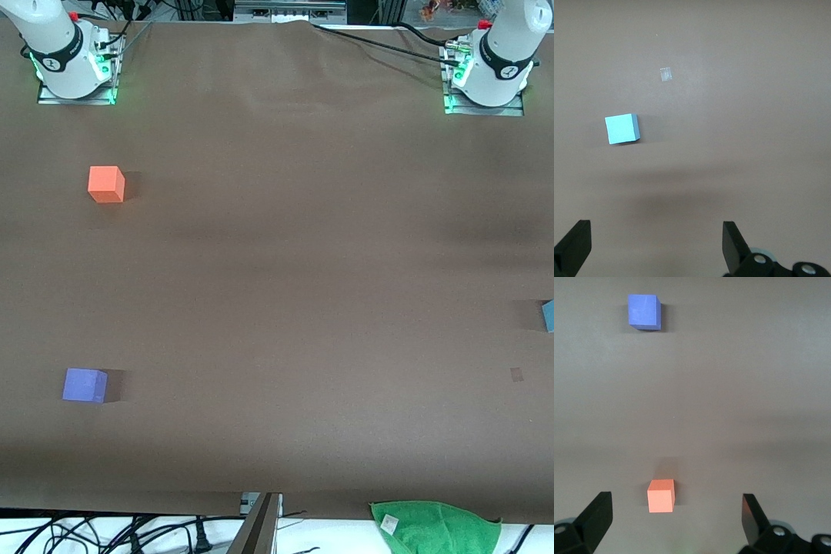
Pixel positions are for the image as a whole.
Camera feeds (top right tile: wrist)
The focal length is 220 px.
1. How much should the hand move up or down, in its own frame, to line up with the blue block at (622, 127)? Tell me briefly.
Jog 2.4 in up.
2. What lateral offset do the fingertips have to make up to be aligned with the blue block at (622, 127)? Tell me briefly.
Around 3.9 in left.
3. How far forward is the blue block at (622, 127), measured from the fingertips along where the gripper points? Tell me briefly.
13.3 in along the approach axis.
